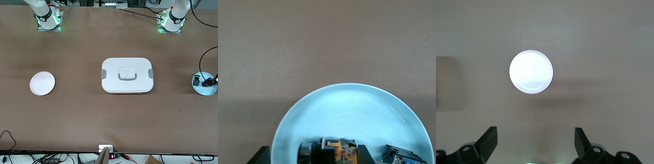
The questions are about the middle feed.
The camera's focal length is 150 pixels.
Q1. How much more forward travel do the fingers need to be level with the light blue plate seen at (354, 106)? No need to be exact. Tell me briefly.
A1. The light blue plate seen at (354, 106): 19 millimeters.

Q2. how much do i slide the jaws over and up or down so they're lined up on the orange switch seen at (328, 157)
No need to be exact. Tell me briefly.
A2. Shift it 15 millimeters right and 7 millimeters down.

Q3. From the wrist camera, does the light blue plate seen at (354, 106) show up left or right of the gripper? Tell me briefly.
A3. Right.

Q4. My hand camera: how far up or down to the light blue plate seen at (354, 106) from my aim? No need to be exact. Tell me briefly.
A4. The light blue plate seen at (354, 106) is 44 millimeters up.

